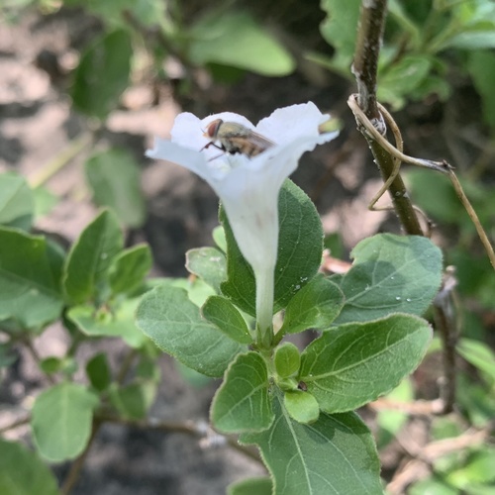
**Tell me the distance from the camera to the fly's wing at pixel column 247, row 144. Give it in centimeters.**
13.6 centimeters

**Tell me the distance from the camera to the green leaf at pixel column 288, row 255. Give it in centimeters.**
15.5 centimeters

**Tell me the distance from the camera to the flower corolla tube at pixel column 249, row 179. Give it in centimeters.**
13.1 centimeters

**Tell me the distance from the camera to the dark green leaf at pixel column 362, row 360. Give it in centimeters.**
14.4 centimeters

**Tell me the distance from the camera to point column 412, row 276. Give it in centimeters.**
15.6 centimeters

